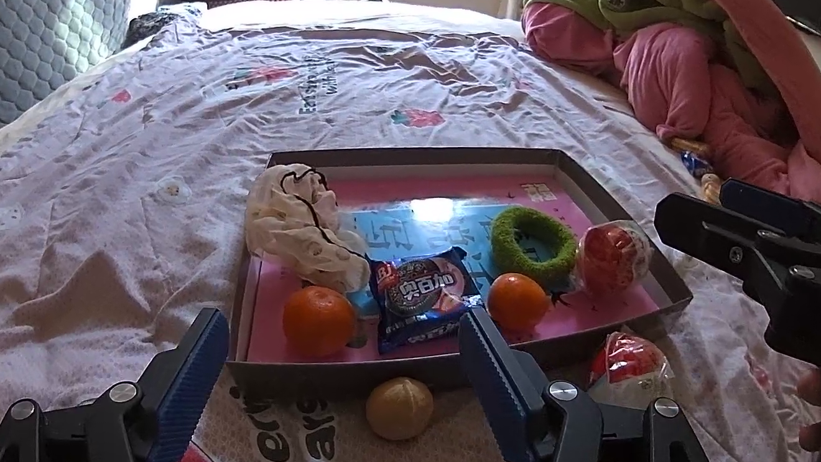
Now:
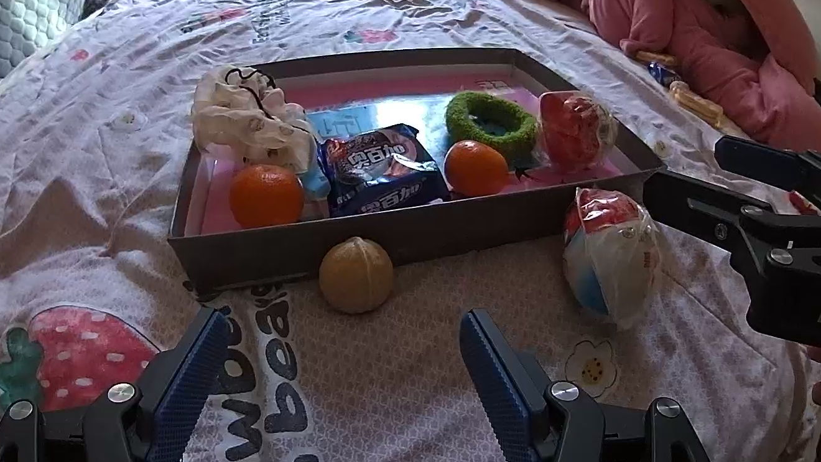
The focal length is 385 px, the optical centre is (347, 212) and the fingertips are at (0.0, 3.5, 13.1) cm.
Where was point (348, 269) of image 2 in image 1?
[395, 409]
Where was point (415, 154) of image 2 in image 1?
[463, 286]
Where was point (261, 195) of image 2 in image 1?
[314, 323]
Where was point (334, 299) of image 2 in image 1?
[378, 428]
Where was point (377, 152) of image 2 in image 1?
[427, 282]
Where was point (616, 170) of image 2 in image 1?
[647, 301]
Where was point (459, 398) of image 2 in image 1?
out of view
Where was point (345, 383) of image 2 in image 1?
out of view
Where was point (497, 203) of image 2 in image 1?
[534, 347]
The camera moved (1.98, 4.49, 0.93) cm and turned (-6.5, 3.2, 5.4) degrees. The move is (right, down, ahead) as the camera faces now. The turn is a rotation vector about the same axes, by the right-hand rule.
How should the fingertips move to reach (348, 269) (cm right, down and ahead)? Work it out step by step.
Match in image 1: (395, 409)
Lens distortion: too large to triangulate
Estimated depth ~ 15.8 cm
Right of the camera = (x - centre x) * depth / focal length = (348 - 347) * 15.8 / 385 = 0.0 cm
Down from the camera = (y - centre y) * depth / focal length = (269 - 212) * 15.8 / 385 = 2.3 cm
From the fingertips = (right, down, depth) - fingertips = (0.0, 2.3, 15.8) - (0.0, 3.5, 13.1) = (0.0, -1.2, 2.7) cm
Is that point where the fingertips would close? no
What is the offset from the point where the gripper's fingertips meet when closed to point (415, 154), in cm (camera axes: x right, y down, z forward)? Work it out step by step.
Match in image 1: (463, 286)
Lens distortion: small
Without the rotation = (463, 286) rotated by (6.5, -3.2, -5.4) degrees = (443, 231)
Disparity in y = 231 - 154 = 77 px
Pixels from centre = 231 - 212 = 19 px
Depth = (focal length * move down - pixels from centre * move ahead) / disparity = (385 * 4.49 - 19 * 0.93) / 77 = (1728.65 - 17.67) / 77 = 1710.98 / 77 = 22.2 cm
Right of the camera = (x - centre x) * depth / focal length = (415 - 347) * 22.2 / 385 = 3.9 cm
Down from the camera = (y - centre y) * depth / focal length = (154 - 212) * 22.2 / 385 = -3.3 cm
From the fingertips = (right, down, depth) - fingertips = (3.9, -3.3, 22.2) - (0.0, 3.5, 13.1) = (3.9, -6.8, 9.1) cm
Is that point where the fingertips would close? no
